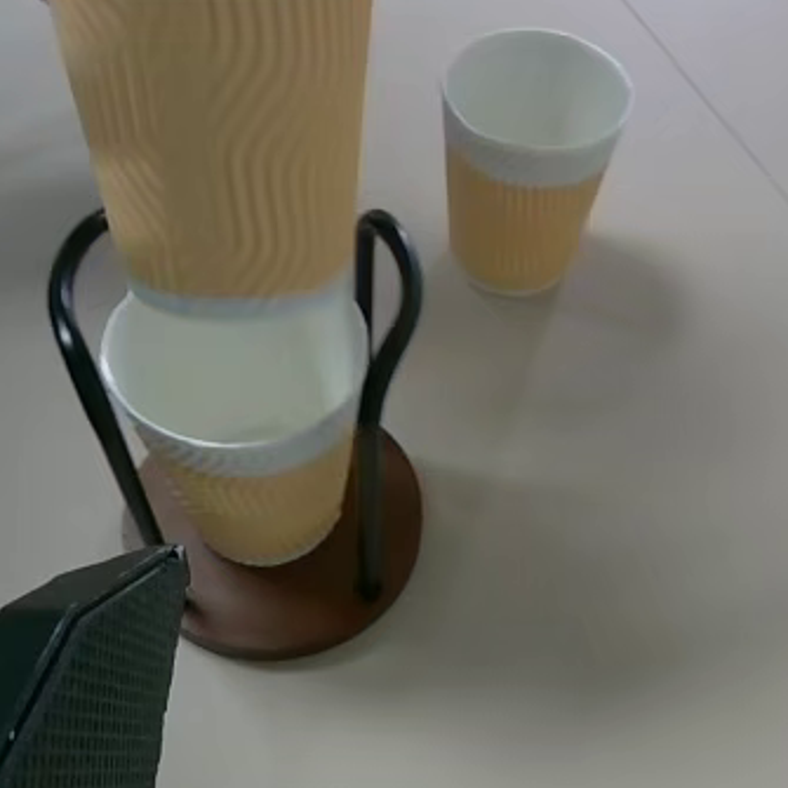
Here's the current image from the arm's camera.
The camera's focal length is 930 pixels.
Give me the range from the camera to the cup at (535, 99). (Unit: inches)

approximately 14.5 in

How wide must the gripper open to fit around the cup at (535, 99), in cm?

approximately 6.1 cm

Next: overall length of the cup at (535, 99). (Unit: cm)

approximately 10.0 cm

